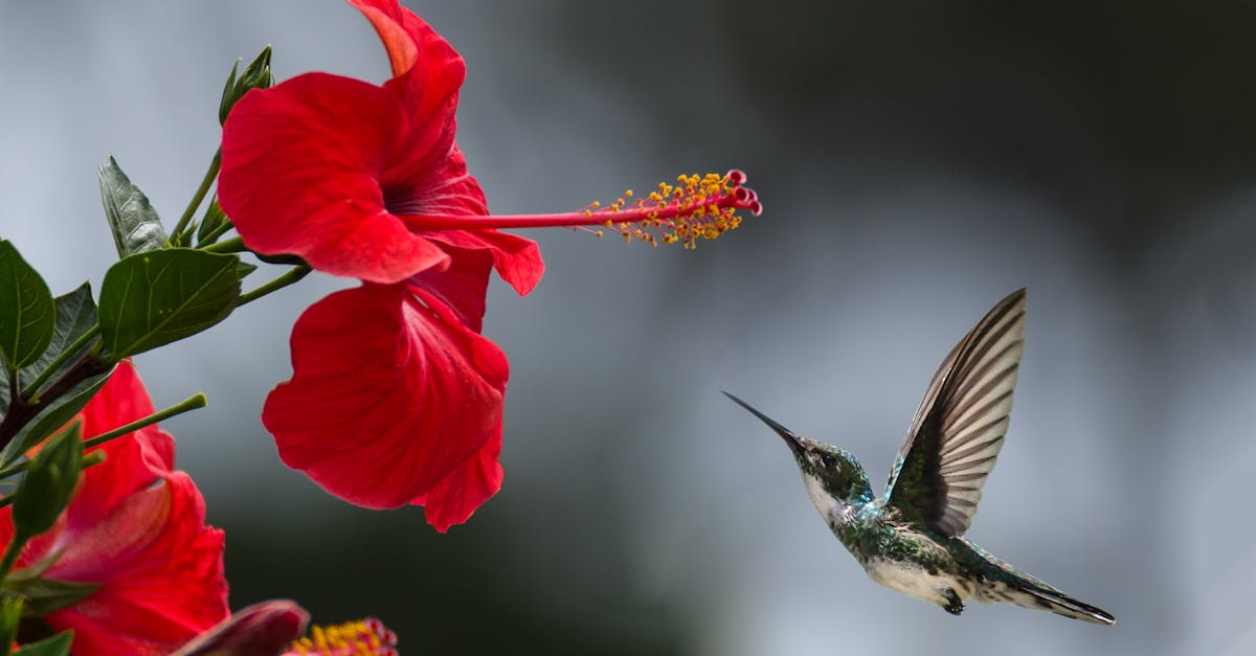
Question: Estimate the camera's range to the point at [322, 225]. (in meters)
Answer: 0.372 m.

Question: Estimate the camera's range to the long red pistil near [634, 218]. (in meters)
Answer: 0.414 m.

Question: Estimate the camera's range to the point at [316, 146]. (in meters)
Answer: 0.376 m.

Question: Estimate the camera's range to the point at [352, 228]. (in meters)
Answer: 0.375 m.

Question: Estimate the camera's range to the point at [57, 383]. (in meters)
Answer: 0.370 m.

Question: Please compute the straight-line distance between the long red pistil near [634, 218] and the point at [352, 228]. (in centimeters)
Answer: 6.6 cm.

